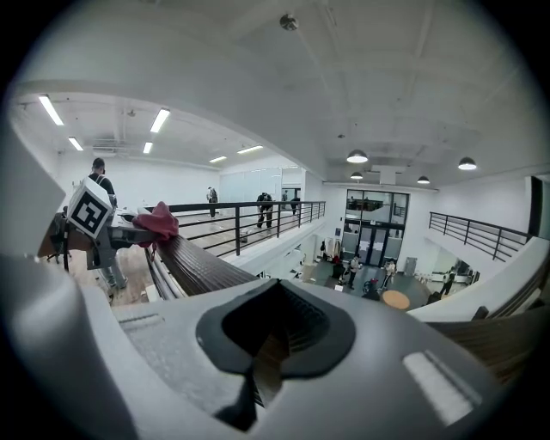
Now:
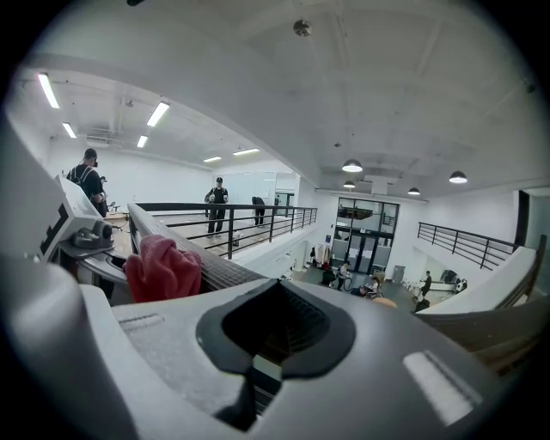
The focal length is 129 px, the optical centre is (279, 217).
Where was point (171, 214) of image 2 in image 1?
[182, 215]
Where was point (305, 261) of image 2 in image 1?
[315, 255]
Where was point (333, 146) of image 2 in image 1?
[337, 137]
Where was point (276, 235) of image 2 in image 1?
[283, 231]
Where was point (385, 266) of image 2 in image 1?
[396, 258]
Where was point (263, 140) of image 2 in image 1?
[264, 137]
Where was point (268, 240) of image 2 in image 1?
[276, 235]
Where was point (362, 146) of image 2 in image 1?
[367, 136]
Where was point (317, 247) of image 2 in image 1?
[327, 240]
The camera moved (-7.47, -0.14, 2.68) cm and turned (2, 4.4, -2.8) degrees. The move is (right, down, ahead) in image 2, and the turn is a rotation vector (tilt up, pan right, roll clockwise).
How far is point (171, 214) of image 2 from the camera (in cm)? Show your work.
In image 1: (182, 215)
Lens distortion: too large to triangulate
Depth by eye ≈ 503.1 cm
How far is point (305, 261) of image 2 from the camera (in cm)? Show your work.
In image 1: (315, 255)
Lens distortion: small
Corrected for the turn = (315, 255) rotated by (-2, -4.4, 2.8) degrees = (303, 261)
Parallax in x = 303 - 305 = -2 px, too small to triangulate
Depth by eye ≈ 778.1 cm
